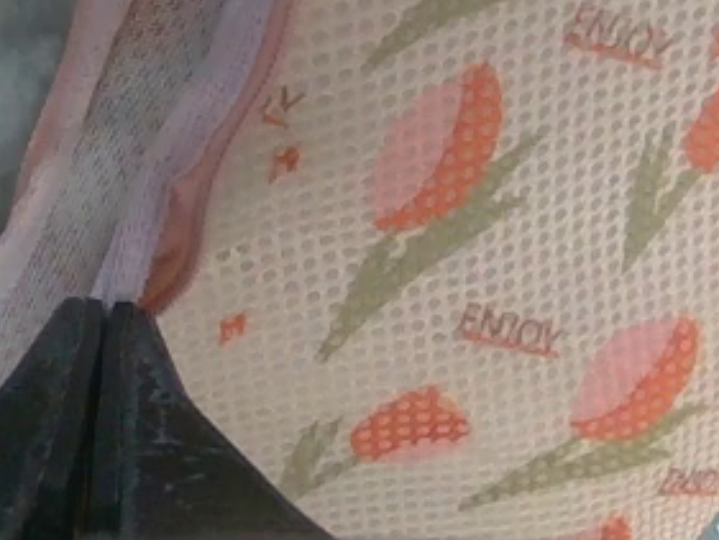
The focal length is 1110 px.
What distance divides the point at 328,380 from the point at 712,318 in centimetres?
7.0

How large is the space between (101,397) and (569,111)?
95mm

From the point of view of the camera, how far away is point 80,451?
95 mm

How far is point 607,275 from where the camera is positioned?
0.193m

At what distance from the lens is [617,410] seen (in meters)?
0.209

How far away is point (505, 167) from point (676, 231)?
0.036 meters

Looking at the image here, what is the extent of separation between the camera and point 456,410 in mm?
196

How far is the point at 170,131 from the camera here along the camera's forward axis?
152mm

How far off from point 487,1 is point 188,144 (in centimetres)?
4.7

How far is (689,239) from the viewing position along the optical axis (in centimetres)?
19.6

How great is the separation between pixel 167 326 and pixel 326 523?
5.2 cm

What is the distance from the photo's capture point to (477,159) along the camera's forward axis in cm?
17.3

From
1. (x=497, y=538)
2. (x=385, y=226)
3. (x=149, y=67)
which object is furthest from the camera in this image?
(x=497, y=538)

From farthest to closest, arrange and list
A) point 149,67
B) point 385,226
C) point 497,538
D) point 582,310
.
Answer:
point 497,538 > point 582,310 > point 385,226 > point 149,67

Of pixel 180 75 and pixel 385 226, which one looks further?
pixel 385 226

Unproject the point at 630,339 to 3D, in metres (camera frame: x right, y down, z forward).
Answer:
(0.045, 0.011, 0.202)

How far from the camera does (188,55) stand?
151 millimetres

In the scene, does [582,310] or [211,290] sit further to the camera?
[582,310]

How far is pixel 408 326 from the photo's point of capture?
0.603 ft

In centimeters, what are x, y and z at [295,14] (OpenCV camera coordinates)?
(-0.9, -3.5, 15.0)

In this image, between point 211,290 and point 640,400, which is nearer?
point 211,290

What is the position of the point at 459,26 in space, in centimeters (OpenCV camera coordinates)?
(1.4, -3.5, 16.0)
